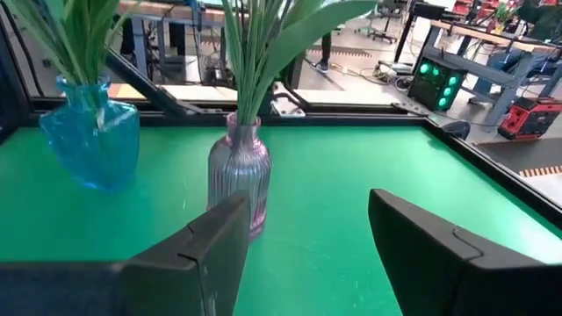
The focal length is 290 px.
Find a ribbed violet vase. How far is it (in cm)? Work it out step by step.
Location: (239, 156)
Opposite edges: (208, 172), (269, 179)
Size in pixels = sqrt((269 - 208)**2 + (179 - 172)**2) = 61 px
Actual size ~ 5.3 cm
Distance = focal length * actual size / size in pixels = 290 * 5.3 / 61 = 25.2 cm
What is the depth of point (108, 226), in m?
0.288
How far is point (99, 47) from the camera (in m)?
0.251
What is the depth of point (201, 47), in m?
3.148
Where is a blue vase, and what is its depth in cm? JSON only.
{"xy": [90, 127], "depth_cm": 27.8}
